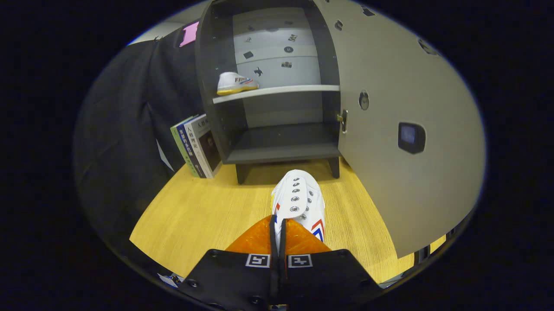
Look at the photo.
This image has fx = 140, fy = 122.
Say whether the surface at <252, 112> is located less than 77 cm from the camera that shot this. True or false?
True
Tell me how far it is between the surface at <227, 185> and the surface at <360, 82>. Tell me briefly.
Straight line: 49.7 cm.
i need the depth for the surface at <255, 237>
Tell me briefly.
The surface at <255, 237> sits about 9.6 cm away.
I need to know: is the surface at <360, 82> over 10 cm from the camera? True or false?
True
